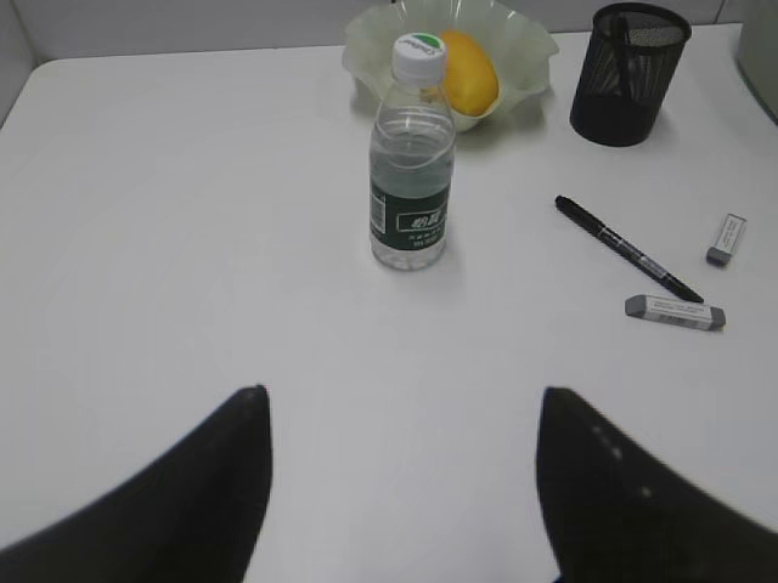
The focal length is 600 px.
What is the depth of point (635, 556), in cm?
7.5
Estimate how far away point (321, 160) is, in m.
0.548
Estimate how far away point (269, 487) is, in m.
0.120
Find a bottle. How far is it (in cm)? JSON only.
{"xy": [413, 158], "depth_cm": 38.3}
